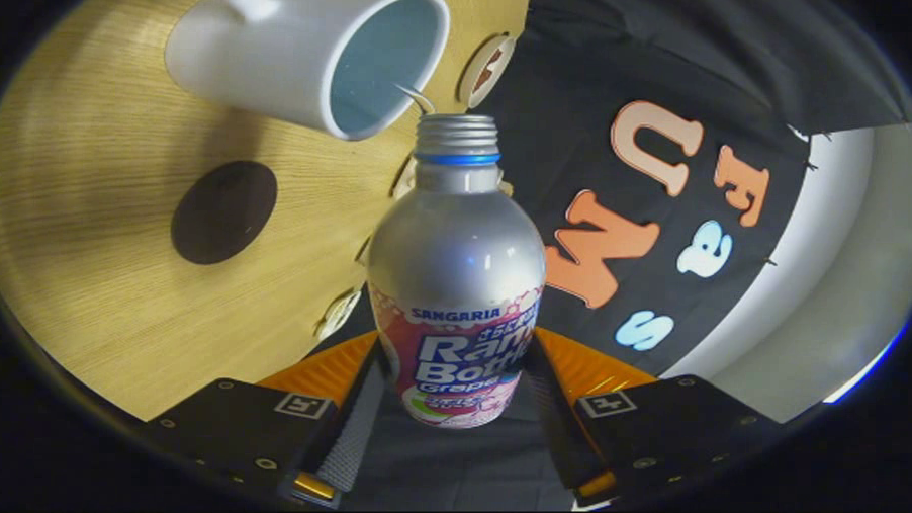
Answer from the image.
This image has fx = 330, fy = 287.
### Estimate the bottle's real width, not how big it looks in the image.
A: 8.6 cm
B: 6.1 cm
B

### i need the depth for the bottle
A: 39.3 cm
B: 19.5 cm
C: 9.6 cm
C

